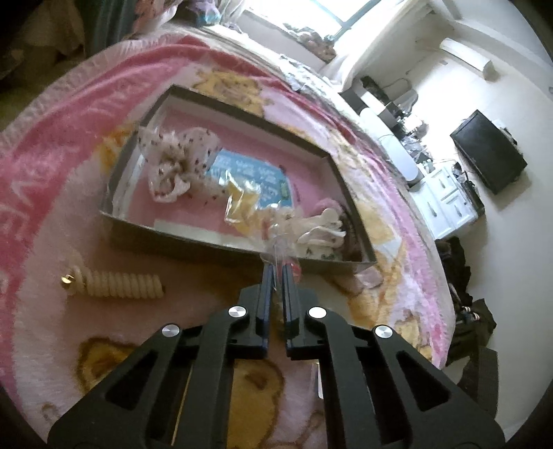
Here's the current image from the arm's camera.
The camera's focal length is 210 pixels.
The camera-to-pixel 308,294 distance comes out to 10 cm.
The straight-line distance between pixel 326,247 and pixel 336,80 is 282 cm.
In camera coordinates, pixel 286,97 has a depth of 56 cm.
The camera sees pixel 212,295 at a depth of 15 cm.
